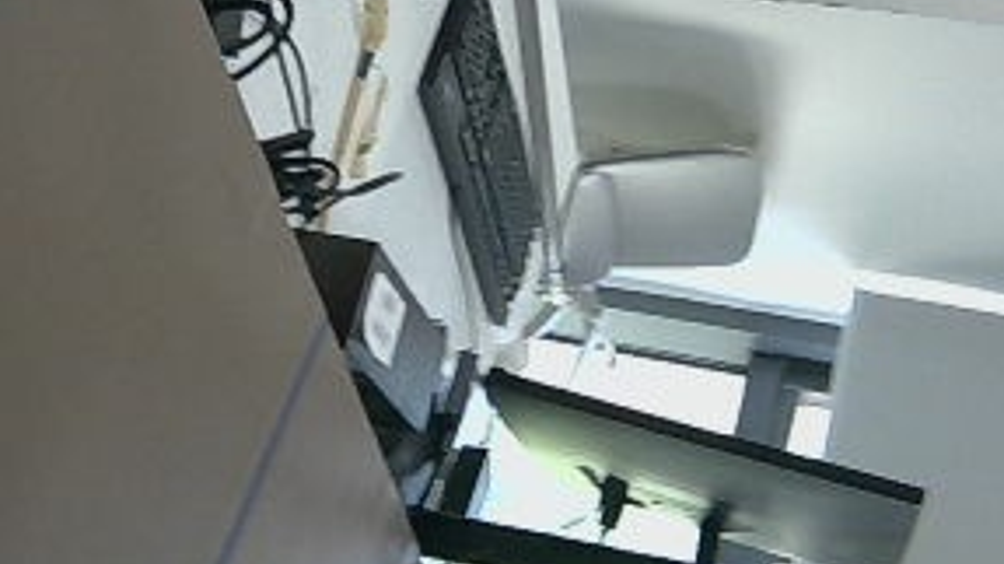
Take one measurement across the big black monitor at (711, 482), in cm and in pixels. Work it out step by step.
Actual size: about 31.7 cm
Endpoints: (504, 424), (909, 537)
Size in the image = sqrt((909 - 504)^2 + (537 - 424)^2) = 420 px
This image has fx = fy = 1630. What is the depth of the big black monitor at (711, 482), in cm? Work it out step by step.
Distance = focal length * actual size / size in the image = 1630 * 31.7 / 420 = 123.0 cm
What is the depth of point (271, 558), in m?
0.927
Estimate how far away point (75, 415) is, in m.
0.680
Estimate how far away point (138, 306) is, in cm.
71.9
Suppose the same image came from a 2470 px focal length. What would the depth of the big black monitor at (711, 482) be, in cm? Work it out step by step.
Distance = focal length * actual size / size in the image = 2470 * 31.7 / 420 = 186.4 cm
